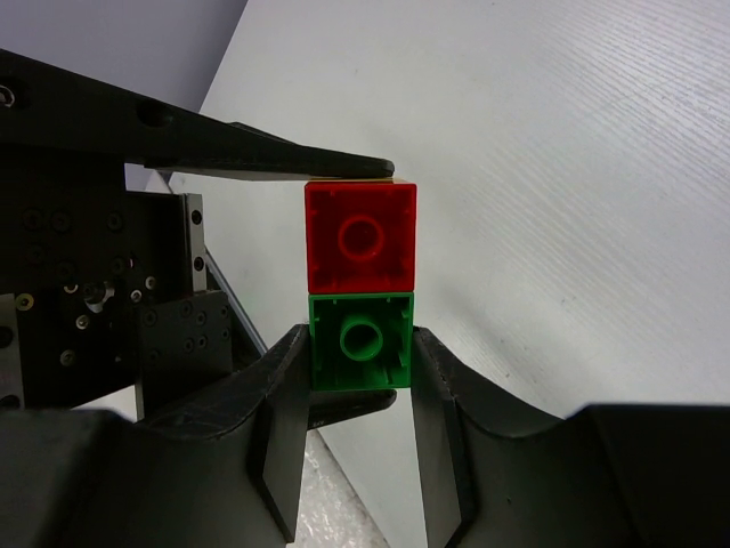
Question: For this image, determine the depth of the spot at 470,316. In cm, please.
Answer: 34.9

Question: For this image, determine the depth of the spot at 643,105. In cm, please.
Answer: 27.7

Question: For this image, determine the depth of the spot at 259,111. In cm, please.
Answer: 52.0

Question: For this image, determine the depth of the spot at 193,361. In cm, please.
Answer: 17.8

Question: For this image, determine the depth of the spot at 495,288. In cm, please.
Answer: 33.6

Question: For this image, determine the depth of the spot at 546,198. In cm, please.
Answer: 31.4

